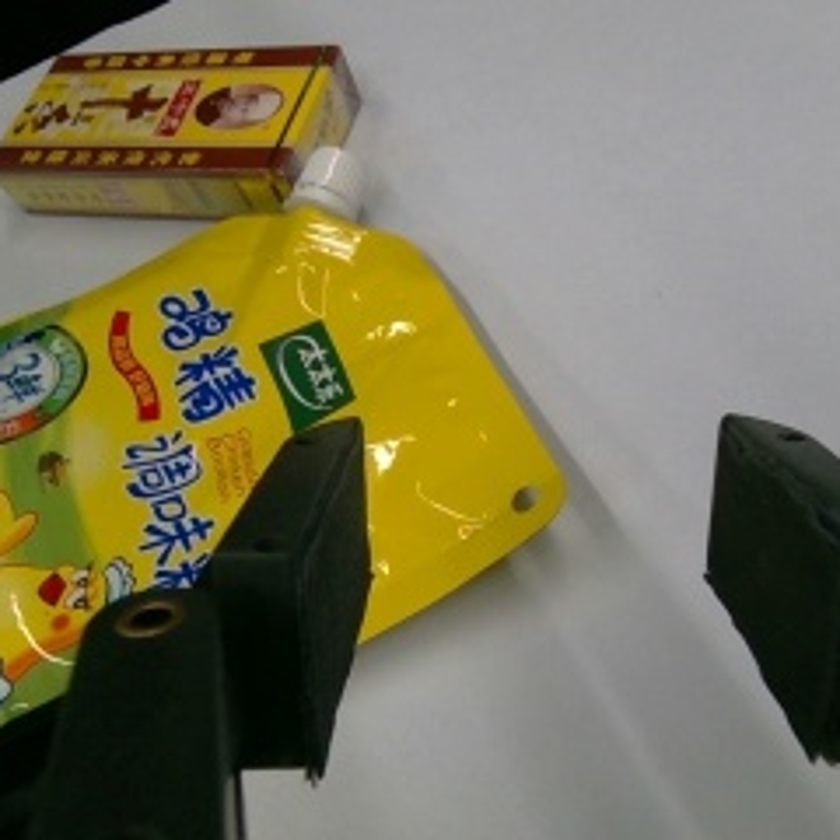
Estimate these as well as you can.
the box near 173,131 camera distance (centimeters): 25.1
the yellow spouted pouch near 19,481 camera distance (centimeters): 19.9
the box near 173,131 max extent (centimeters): 12.4
